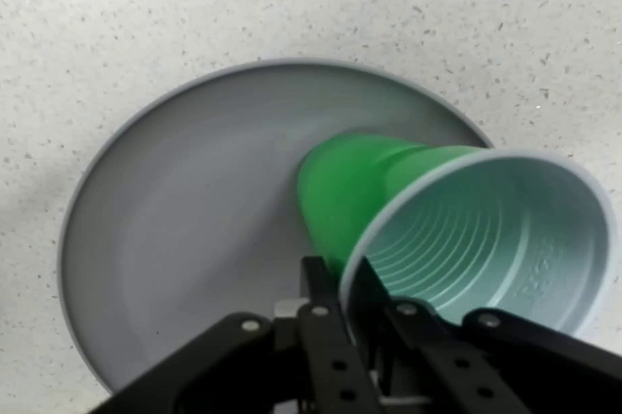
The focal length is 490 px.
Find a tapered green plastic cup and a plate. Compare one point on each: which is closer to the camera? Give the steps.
Tapered green plastic cup: pixel (477, 224), depth ≈ 20.1 cm
Plate: pixel (184, 240), depth ≈ 28.2 cm
Depths: 20.1 < 28.2
Closer: tapered green plastic cup
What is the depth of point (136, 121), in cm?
24.0
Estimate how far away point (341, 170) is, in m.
0.200
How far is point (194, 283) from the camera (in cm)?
29.4
